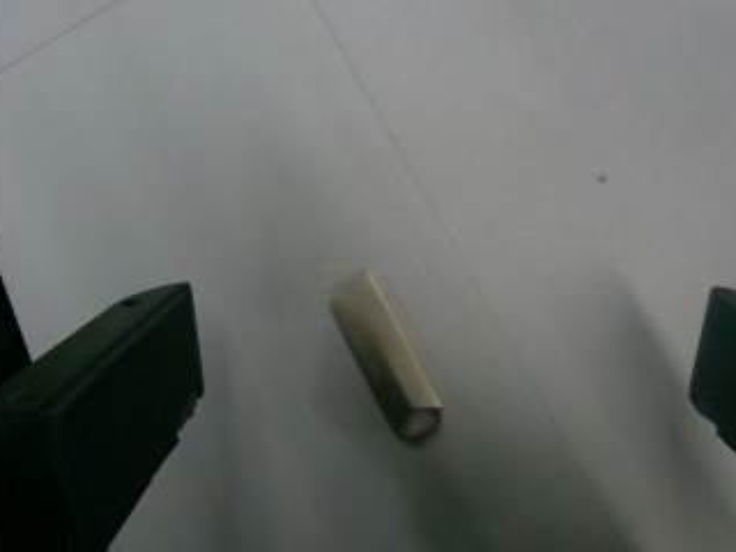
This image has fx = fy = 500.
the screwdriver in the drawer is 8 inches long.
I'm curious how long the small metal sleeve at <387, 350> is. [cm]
4.0cm.
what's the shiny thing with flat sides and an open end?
it looks like a small hollow metal piece, maybe a sleeve or standoff.
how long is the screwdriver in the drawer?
8 inches
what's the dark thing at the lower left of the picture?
it looks like one of the gripper's fingers.
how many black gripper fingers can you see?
there are two, one on each side.
